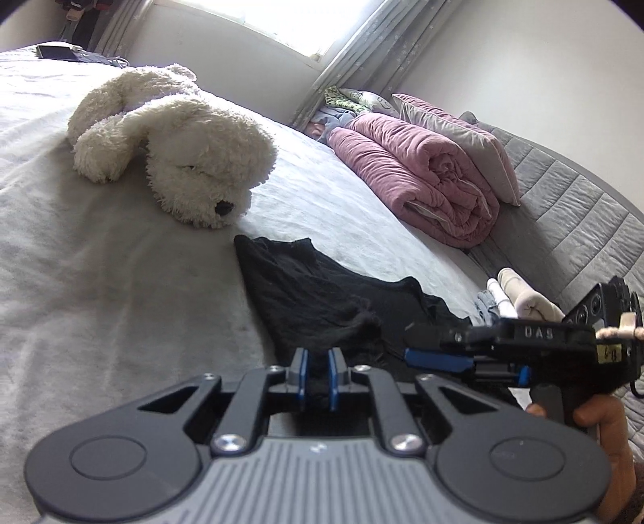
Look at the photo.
Which sits in front relative to the camera, the spot at (271, 193) or the spot at (310, 114)?
[a] the spot at (271, 193) [b] the spot at (310, 114)
a
Distance from camera: which is greater, the spot at (140, 156) or the spot at (143, 505)?
[a] the spot at (140, 156) [b] the spot at (143, 505)
a
Give me the depth of the spot at (164, 200).
[a] 34.7 centimetres [b] 23.3 centimetres
b
How far from the spot at (140, 156) is the spot at (310, 114)?
[a] 286.9 centimetres [b] 615.0 centimetres [c] 196.0 centimetres [d] 420.1 centimetres
c
Give the depth of the spot at (193, 342) relative to the camera.
[a] 16.2 centimetres [b] 32.6 centimetres
a
how far away is the spot at (126, 296) from the camera in this shot
[a] 4.9 centimetres [b] 10.6 centimetres [c] 7.2 centimetres [d] 15.5 centimetres
d
Please estimate how far the spot at (164, 200) lies from the spot at (271, 193).
[a] 21.8 centimetres [b] 10.5 centimetres [c] 2.5 centimetres [d] 5.1 centimetres
a
